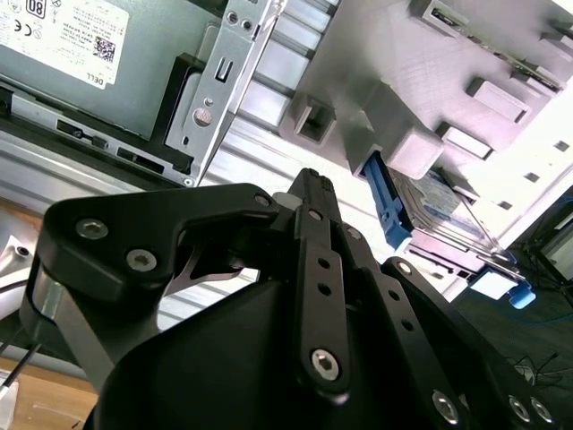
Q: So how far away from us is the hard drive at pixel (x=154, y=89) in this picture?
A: 18.7cm.
